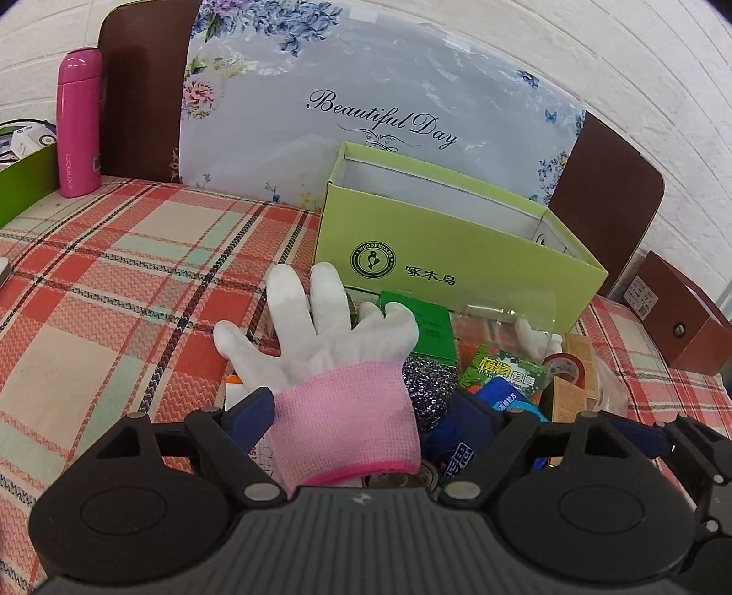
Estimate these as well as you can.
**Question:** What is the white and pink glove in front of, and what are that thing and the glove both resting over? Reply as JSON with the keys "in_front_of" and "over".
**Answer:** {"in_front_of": "open light green box", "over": "table with a plaid cloth"}

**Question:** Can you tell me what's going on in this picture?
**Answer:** A dark gripper reaches over a table with a plaid cloth, where a glove lies among a pile of small packages in front of an open box.

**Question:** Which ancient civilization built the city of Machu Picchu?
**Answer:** The Inca

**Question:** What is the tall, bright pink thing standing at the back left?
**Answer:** It is a pink bottle with a matching lid, like a thermos.

**Question:** The spot at pixel [295, 186] — depth?
**Answer:** 391 mm

